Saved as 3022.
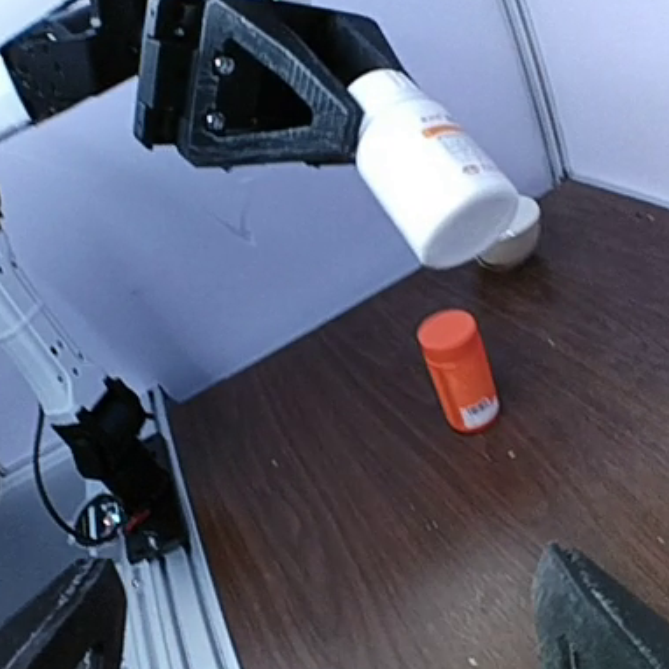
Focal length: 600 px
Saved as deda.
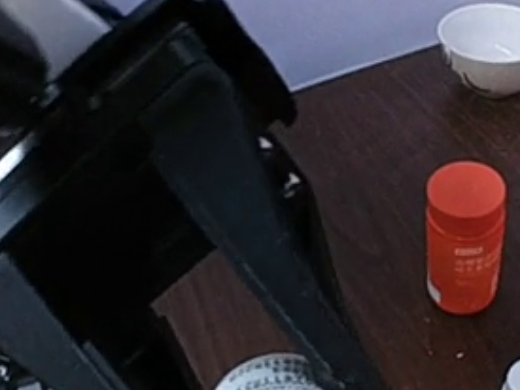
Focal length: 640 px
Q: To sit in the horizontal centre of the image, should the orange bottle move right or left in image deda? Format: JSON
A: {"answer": "left"}
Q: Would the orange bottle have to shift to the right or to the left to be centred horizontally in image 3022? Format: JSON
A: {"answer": "left"}
